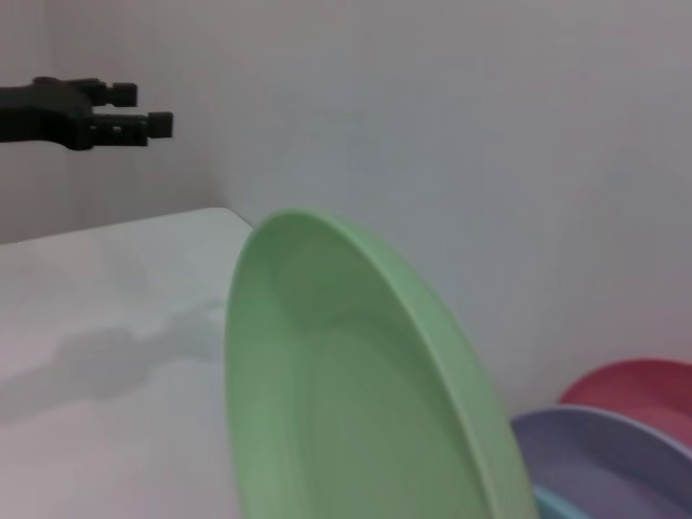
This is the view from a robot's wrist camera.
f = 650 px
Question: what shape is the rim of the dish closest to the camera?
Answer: round, seen at an angle

Question: Range to the red plate at pixel <643, 395>? I need it in millimeters. Number only.
Answer: 424

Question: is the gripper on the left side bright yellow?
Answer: no, the gripper on the left is black.

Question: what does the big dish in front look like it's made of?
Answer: it looks like it's made of smooth plastic.

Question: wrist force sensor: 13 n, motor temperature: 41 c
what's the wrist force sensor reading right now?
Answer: the wrist force sensor reads 13 n.

